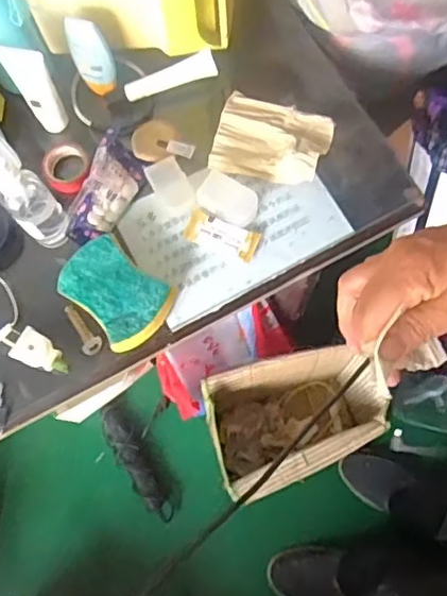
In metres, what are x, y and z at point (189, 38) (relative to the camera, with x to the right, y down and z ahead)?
(-0.036, -0.276, 0.623)

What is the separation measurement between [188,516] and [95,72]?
3.335 ft

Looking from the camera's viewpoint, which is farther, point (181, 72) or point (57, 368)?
point (181, 72)

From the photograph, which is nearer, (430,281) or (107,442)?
(430,281)

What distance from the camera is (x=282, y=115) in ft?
2.085

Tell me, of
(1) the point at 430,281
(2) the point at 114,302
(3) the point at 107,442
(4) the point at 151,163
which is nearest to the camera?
(1) the point at 430,281

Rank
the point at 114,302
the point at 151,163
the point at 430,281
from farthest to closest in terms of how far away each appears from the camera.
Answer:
the point at 151,163, the point at 114,302, the point at 430,281

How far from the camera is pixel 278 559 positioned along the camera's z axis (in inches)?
48.52

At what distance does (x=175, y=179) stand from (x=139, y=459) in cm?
87.8

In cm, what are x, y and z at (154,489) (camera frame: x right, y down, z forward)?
(-14.7, 40.7, 133.9)

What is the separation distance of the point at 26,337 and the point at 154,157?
0.729 feet

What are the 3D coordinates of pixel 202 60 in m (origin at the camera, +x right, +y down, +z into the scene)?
(-0.023, -0.260, 0.639)

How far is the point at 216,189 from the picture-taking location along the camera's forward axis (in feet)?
1.997

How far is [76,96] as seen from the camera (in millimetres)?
656

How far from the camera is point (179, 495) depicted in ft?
4.427

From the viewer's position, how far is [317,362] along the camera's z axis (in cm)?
111.9

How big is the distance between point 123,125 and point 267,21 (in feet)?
0.779

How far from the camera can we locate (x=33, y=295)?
2.090 feet

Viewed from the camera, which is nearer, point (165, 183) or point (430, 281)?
point (430, 281)

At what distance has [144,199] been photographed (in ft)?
2.055

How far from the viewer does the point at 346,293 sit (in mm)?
441

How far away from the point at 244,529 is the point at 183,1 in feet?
3.765

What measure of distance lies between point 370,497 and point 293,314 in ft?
1.358
